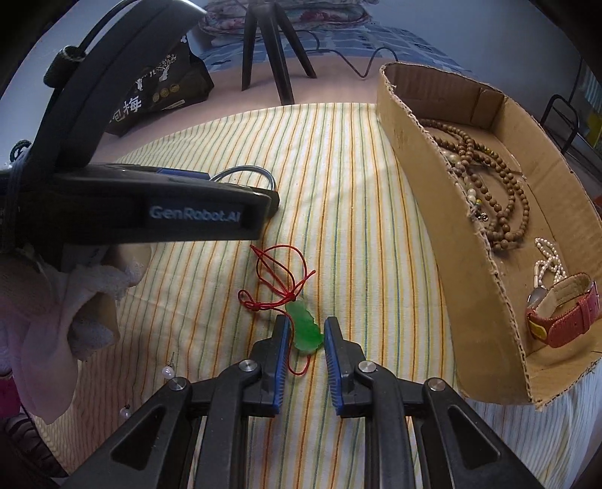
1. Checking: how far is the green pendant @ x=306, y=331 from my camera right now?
approx. 12.0cm
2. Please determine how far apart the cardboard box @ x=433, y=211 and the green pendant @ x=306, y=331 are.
approx. 9.9cm
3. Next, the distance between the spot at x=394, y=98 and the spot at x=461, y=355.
approx. 15.7cm
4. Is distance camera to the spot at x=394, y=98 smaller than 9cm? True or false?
false
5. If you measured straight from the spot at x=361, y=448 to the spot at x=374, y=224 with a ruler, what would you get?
approx. 13.7cm
